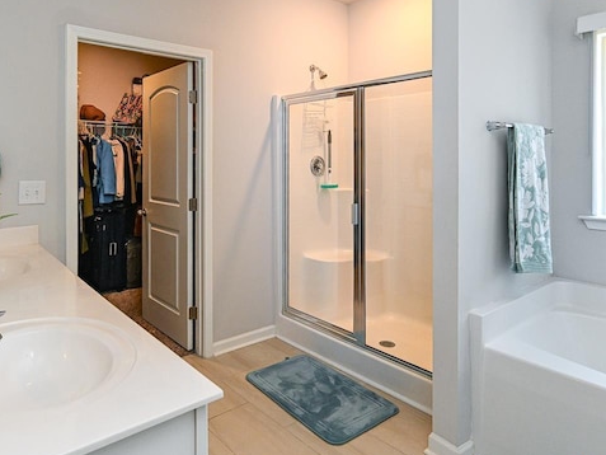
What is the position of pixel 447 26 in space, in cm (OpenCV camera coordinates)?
(61, -86, 196)

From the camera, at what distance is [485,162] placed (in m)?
2.12

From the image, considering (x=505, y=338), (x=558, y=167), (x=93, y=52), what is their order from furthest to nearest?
(x=93, y=52)
(x=558, y=167)
(x=505, y=338)

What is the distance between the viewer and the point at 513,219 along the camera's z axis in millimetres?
2136

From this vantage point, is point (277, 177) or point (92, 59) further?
point (92, 59)

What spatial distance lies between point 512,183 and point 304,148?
1.72 m

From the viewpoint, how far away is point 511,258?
2.17 meters

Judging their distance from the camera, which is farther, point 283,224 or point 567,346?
point 283,224

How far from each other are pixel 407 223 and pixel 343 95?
3.21 ft

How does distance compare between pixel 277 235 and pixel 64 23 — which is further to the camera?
pixel 277 235

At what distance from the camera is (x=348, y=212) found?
334cm

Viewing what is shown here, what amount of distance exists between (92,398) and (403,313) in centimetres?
267

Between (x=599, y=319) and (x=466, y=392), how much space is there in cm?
86

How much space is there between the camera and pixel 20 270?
1922mm

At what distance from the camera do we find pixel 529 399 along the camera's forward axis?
72.5 inches

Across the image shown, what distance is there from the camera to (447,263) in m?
2.02

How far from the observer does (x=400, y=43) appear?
11.3 feet

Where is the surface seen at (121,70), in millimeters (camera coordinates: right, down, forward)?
(-1893, -1631, 4615)

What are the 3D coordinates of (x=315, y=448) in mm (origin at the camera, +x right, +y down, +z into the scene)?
(59, 1043, 2109)

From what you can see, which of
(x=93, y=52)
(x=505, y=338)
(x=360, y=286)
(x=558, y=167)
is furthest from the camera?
(x=93, y=52)

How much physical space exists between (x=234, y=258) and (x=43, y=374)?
6.78 ft

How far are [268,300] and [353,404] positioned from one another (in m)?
1.18

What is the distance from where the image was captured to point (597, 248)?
2464 mm
